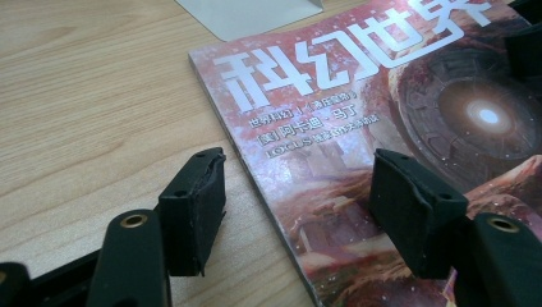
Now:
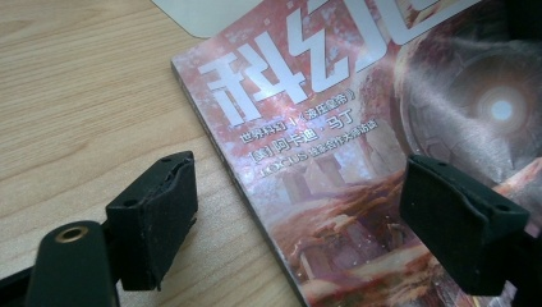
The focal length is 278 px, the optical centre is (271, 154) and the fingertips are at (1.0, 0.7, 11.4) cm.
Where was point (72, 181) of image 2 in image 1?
[110, 177]
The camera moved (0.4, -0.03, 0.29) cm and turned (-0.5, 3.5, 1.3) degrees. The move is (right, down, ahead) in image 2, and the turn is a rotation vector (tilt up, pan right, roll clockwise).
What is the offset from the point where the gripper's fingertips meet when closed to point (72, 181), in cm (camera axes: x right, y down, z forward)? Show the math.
In image 1: (110, 177)
Lens distortion: small
Without the rotation = (110, 177) rotated by (0.5, -3.5, -1.3) degrees = (87, 179)
Disparity in x = 87 - 72 = 15 px
Pixels from centre = 87 - 271 = -184 px
Depth = (focal length × move right - pixels from centre × move ahead) / disparity = (278 × 0.4 - (-184) × 0.29) / 15 = (111.2 - (-53.36)) / 15 = 164.56 / 15 = 11.0 cm
Right of the camera = (x - centre x) × depth / focal length = (72 - 271) × 11.0 / 278 = -7.9 cm
Down from the camera = (y - centre y) × depth / focal length = (181 - 154) × 11.0 / 278 = 1.1 cm
From the fingertips = (right, down, depth) - fingertips = (-7.9, 1.1, 11.0) - (1.0, 0.7, 11.4) = (-8.9, 0.4, -0.4) cm
Would closing now pinch that exact spot? no
